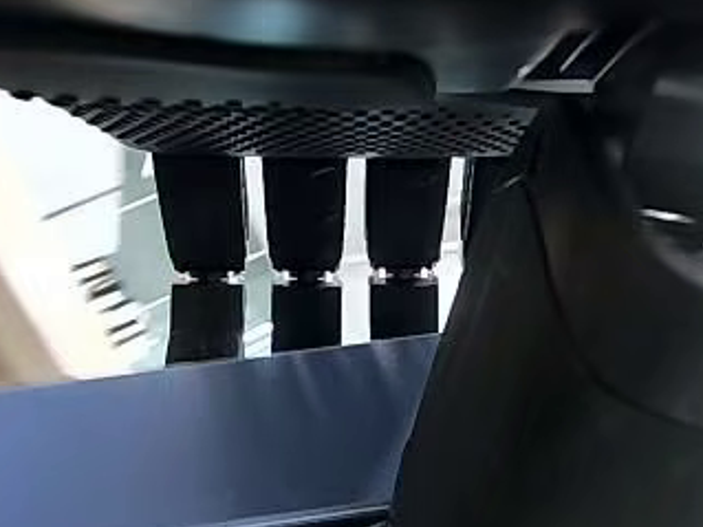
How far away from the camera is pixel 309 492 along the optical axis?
10.0 cm

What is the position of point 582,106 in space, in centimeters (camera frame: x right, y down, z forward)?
(2.2, -1.5, 6.4)

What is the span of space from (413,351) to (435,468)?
1.45 inches

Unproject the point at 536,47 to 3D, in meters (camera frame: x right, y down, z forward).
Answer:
(0.017, -0.020, 0.061)

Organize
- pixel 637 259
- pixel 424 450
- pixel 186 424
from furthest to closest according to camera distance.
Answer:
pixel 186 424, pixel 424 450, pixel 637 259

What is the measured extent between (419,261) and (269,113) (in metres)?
0.07

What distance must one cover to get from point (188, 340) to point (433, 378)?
66mm

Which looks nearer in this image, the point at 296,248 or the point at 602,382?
the point at 602,382

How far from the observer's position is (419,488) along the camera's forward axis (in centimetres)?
8.1

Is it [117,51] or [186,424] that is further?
[186,424]

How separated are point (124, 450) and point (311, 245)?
54mm

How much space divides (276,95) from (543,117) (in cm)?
2.8

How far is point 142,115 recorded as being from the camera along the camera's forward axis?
0.09 m

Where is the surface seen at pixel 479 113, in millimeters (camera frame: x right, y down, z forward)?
(17, -20, 88)

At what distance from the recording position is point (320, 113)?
0.08 m

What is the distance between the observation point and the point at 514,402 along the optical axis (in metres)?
0.07

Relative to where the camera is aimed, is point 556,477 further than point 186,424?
No

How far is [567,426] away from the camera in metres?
0.07

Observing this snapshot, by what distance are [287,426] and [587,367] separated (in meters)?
0.06

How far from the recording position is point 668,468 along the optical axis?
62 mm

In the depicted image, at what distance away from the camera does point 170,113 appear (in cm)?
8.5

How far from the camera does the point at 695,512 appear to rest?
6.4 cm

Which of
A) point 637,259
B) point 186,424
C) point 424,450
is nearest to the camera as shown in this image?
point 637,259
